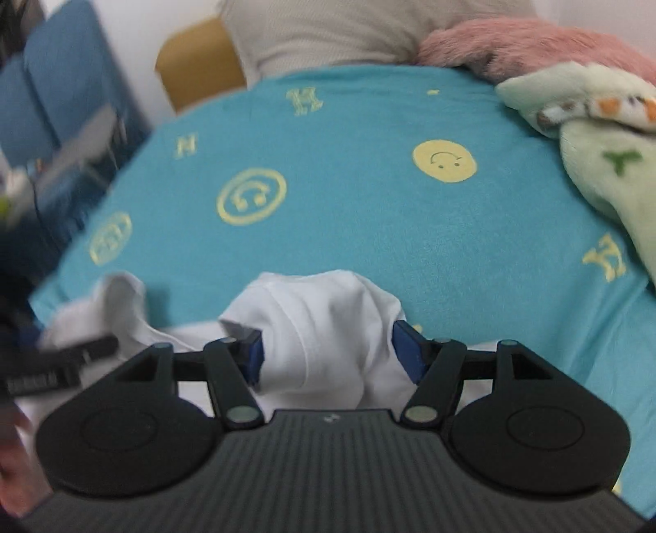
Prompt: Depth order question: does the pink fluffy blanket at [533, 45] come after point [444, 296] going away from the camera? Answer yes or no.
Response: yes

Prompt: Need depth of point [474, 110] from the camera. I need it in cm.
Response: 32.5cm

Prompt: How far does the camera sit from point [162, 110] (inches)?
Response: 31.2in

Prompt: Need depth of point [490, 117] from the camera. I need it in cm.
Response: 31.1cm

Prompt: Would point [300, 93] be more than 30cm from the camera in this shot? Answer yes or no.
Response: yes

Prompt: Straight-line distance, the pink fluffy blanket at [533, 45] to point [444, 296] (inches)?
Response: 13.2in

